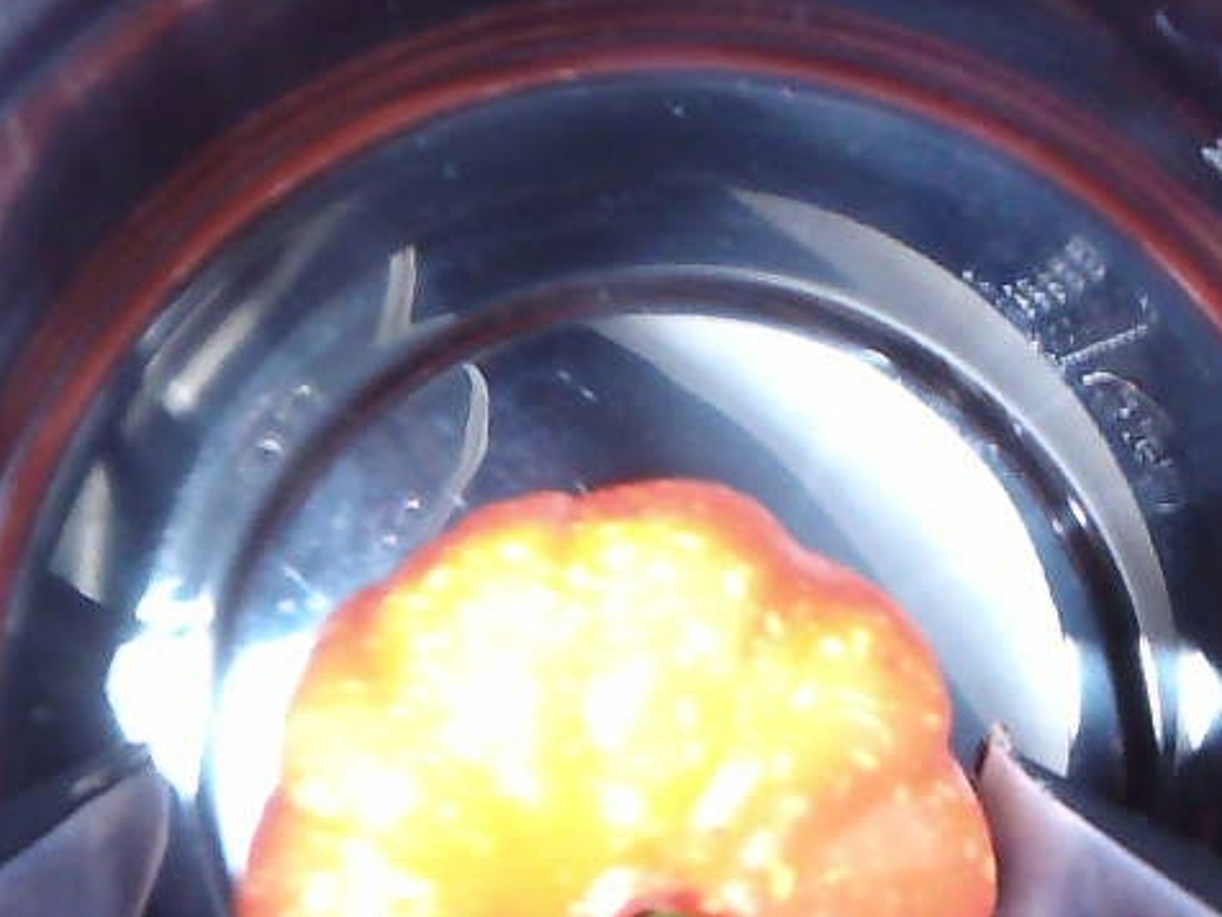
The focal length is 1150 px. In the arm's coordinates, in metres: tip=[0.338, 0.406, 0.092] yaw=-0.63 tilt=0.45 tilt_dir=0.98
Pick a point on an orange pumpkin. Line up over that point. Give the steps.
Orange pumpkin: pixel (604, 707)
Spot straight below the gripper: (571, 769)
Gap right in the image ~ 0.003 m
Gap up in the image ~ 0.010 m
Image right, in the arm's axes = (cos(yaw), sin(yaw)) = (cos(-0.63), sin(-0.63)) = (0.808, -0.589)
Image up, in the arm's axes = (-sin(yaw), cos(yaw)) = (0.589, 0.808)
Move = gap right * image right + gap up * image up = 0.003 * (0.808, -0.589) + 0.010 * (0.589, 0.808) = (0.008, 0.006) m
New position = tip + move = (0.338, 0.406) + (0.008, 0.006) = (0.346, 0.412) m
Distance to move = sqrt(0.008**2 + 0.006**2) = 0.010 m
Lined up before the move (within 0.02 m)? 0.010 < 0.02, so yes
